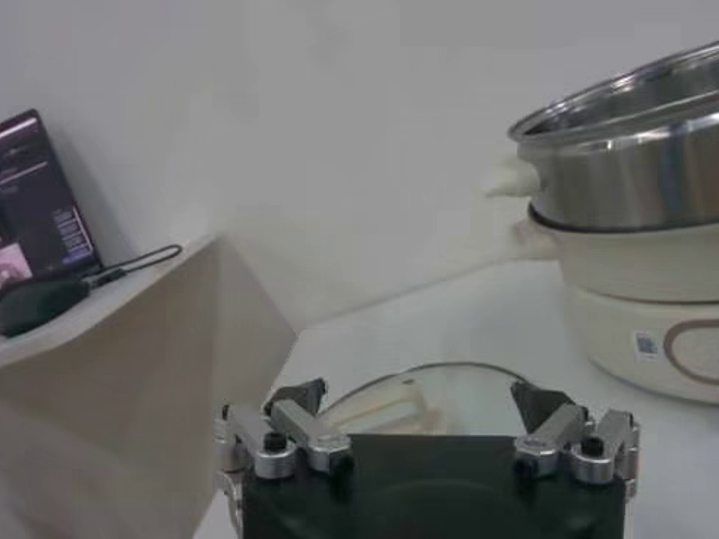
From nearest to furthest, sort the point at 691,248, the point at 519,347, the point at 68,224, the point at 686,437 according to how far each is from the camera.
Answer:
the point at 691,248 → the point at 686,437 → the point at 519,347 → the point at 68,224

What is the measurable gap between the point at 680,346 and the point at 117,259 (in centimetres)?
81.5

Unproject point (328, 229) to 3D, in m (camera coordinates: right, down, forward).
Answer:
(-0.046, -0.063, 0.760)

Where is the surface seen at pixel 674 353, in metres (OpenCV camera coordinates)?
(0.220, 0.059, 0.316)

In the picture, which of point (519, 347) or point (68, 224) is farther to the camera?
point (68, 224)

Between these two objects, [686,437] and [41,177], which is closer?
[686,437]

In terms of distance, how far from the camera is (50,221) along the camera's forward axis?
786 millimetres

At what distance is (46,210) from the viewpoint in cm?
78.3

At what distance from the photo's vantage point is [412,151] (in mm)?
697

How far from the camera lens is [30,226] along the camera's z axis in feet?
2.602

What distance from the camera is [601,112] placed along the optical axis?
18.24 inches

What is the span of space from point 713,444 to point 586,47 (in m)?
0.520

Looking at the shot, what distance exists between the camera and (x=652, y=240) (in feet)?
0.943

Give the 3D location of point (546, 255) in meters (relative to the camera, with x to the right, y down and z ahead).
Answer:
(0.155, -0.011, 0.386)

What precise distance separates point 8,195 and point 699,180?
909 mm

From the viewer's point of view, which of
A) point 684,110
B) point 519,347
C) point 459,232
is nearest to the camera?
point 684,110

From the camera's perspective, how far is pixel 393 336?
653 millimetres

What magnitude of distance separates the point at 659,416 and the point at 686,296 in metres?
0.105

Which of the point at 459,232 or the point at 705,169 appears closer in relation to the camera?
the point at 705,169

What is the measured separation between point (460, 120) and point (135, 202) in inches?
20.67

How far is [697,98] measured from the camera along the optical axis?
0.241 metres

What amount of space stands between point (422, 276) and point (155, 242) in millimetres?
438

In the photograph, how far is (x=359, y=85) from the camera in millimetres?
680
